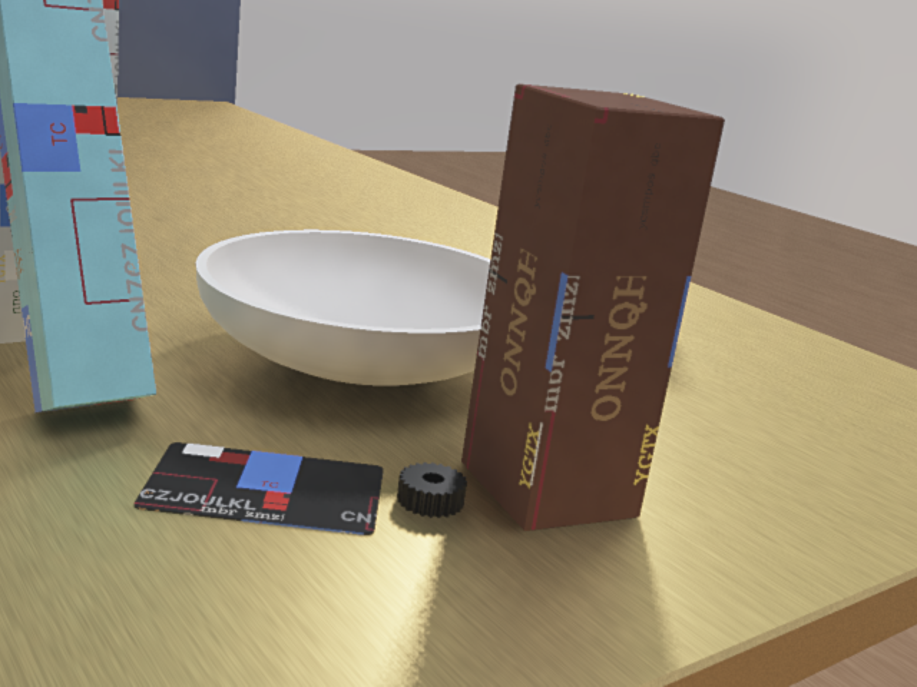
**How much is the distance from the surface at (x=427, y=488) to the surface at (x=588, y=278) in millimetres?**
99

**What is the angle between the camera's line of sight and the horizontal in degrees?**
19

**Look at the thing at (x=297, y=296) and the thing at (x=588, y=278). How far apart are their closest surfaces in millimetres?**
32

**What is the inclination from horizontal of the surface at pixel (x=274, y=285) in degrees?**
41

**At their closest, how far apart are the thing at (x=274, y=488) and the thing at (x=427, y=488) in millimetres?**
6

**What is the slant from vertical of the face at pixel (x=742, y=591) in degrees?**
90

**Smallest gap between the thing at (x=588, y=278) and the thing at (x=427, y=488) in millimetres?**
13

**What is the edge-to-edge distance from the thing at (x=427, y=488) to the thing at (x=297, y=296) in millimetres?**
56

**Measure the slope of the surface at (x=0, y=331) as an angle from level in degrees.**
90

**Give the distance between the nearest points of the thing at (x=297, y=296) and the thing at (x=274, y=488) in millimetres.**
47

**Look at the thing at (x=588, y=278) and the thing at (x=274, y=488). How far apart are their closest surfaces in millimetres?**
35

